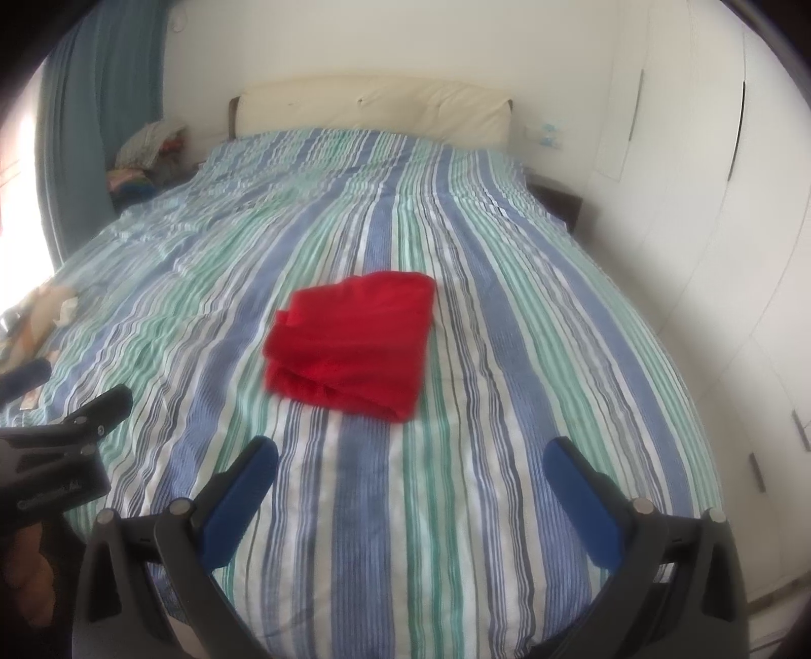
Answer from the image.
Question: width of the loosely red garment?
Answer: 0.188 meters

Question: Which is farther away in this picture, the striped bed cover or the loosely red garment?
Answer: the loosely red garment

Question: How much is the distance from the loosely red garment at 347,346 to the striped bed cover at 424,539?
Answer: 0.218 meters

